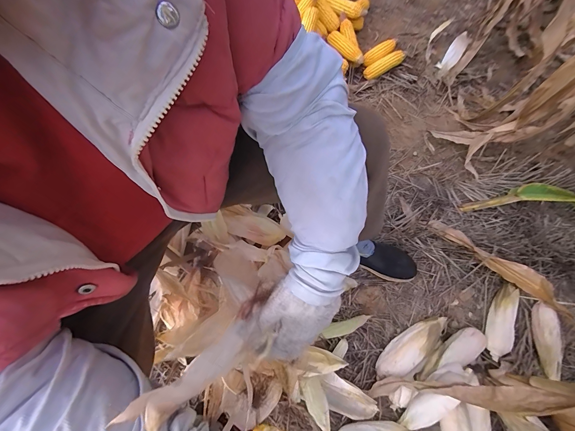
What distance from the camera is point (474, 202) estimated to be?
2.863ft

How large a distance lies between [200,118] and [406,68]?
1093mm

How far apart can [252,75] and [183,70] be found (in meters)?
0.115

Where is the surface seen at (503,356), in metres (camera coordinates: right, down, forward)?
(0.553, 0.361, 0.713)

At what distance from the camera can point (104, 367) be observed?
282 millimetres

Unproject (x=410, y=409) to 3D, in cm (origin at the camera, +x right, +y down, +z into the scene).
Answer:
(28.6, 45.2, 64.7)

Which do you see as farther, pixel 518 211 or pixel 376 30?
pixel 376 30

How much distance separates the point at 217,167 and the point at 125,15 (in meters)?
0.165

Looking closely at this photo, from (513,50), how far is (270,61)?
1319 mm

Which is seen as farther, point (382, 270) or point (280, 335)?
point (382, 270)

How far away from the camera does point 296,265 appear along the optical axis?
0.352m

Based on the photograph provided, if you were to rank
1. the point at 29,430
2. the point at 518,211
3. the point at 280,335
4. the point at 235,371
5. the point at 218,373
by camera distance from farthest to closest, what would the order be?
the point at 518,211
the point at 235,371
the point at 280,335
the point at 218,373
the point at 29,430

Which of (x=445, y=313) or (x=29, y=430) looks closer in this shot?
(x=29, y=430)

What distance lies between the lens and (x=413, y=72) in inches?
41.87

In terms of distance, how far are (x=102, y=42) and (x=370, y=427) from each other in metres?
0.811

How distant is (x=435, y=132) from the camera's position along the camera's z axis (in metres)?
0.954

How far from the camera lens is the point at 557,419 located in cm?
64.6

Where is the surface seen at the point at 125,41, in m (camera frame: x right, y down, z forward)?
(-0.082, -0.088, 0.140)

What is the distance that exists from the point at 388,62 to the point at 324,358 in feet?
3.265

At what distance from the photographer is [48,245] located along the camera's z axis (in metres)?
0.185

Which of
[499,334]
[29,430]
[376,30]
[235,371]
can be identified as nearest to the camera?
[29,430]

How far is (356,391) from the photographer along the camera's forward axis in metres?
0.629

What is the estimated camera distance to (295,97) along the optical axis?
11.40 inches
